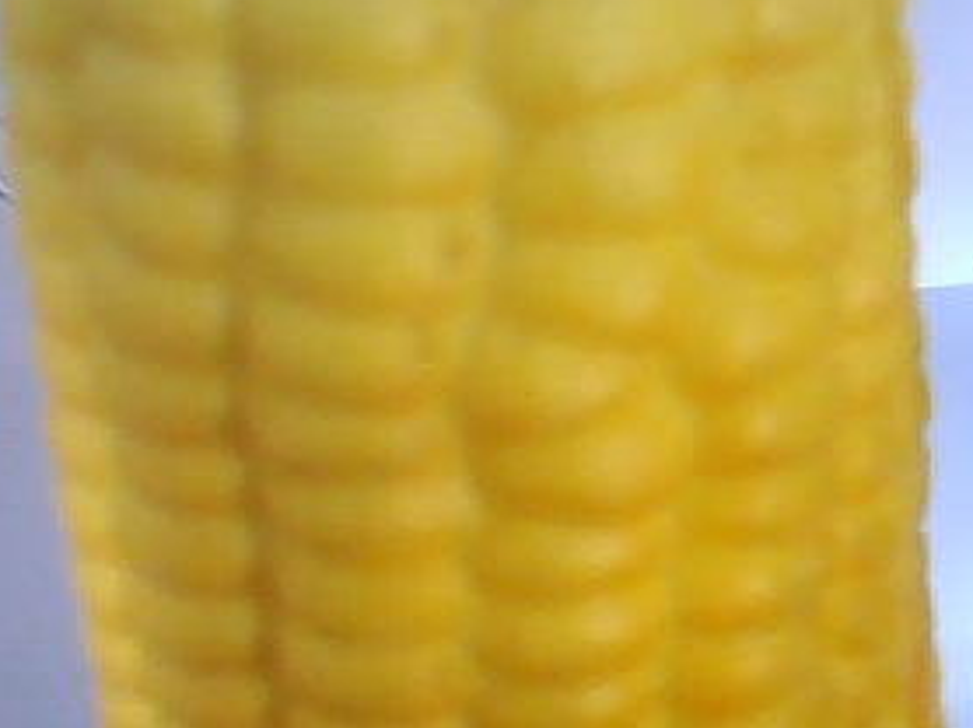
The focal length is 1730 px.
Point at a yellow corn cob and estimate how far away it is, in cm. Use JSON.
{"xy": [463, 152], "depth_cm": 7.1}
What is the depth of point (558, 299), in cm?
7.3
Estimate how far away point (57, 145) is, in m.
0.075
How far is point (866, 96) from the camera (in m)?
0.080
